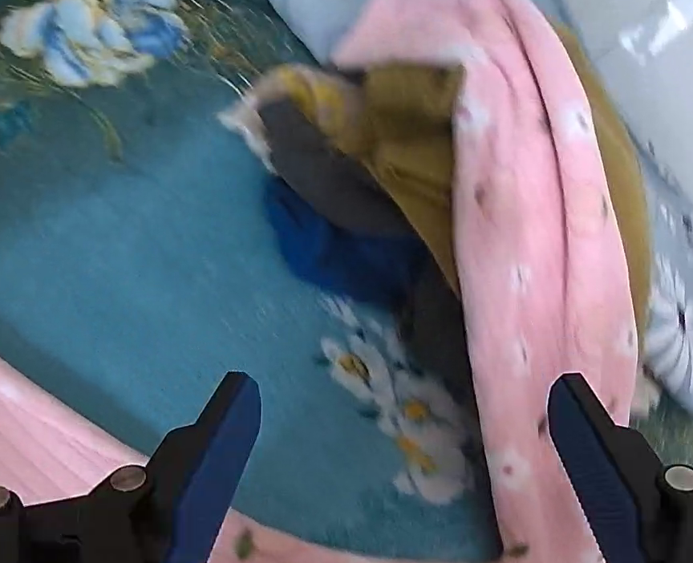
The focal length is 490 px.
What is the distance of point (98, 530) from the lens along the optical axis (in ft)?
0.21

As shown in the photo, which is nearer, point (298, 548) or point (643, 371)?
point (298, 548)

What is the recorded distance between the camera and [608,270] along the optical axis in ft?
1.12

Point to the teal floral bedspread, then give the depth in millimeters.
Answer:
[107, 223], 315 millimeters

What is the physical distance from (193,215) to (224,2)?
1.025ft

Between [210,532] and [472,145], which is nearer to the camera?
[210,532]

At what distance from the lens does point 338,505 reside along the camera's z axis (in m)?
0.31

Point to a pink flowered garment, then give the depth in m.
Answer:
(3, 447), 0.207 m

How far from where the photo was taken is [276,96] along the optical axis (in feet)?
1.44

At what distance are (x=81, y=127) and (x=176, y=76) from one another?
11.6 centimetres

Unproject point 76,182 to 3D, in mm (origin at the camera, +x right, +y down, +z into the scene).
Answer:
(-197, -67, 313)

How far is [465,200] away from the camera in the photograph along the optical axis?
1.141 feet

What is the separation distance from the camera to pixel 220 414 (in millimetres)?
94

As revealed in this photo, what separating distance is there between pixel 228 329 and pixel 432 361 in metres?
0.17

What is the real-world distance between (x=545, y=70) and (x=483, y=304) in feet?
0.64

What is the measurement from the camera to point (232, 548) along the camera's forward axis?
9.75 inches

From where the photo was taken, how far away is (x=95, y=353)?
272 millimetres

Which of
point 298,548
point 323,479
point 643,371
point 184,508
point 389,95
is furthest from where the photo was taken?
point 643,371

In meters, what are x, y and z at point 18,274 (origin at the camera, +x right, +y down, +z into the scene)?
(-0.208, -0.001, 0.262)
